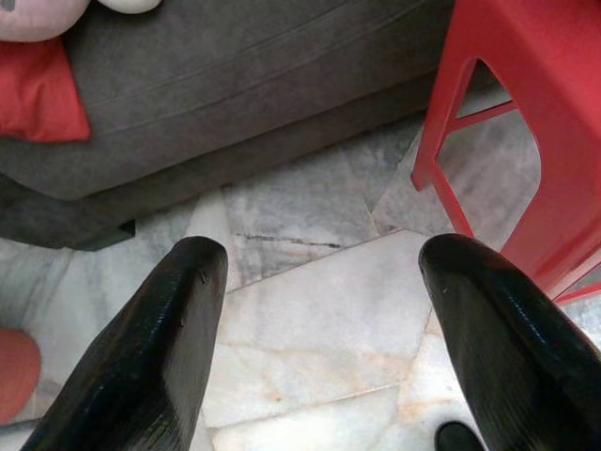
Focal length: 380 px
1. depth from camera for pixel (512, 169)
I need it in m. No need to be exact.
0.71m.
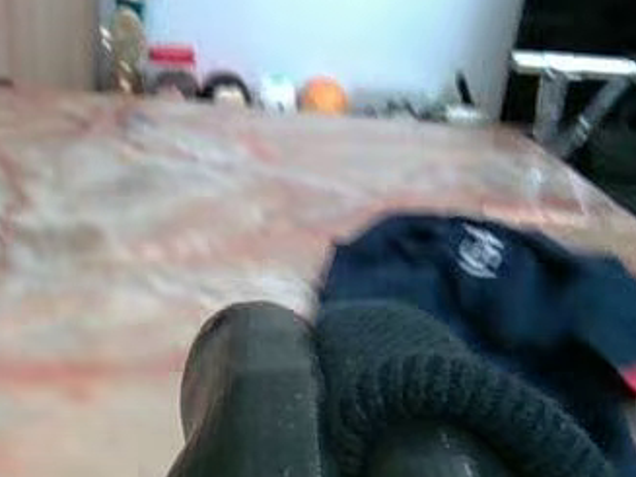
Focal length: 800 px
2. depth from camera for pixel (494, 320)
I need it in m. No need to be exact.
0.38m.
